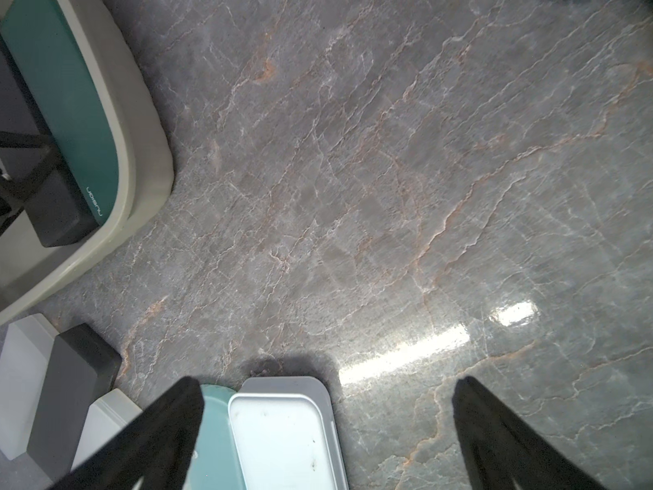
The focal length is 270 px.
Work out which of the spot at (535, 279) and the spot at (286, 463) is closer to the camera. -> The spot at (535, 279)
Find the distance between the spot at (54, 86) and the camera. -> 22.6 cm
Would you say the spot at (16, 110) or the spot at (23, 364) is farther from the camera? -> The spot at (23, 364)
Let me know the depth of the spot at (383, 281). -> 21.3 cm
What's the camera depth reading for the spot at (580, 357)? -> 18.6 cm
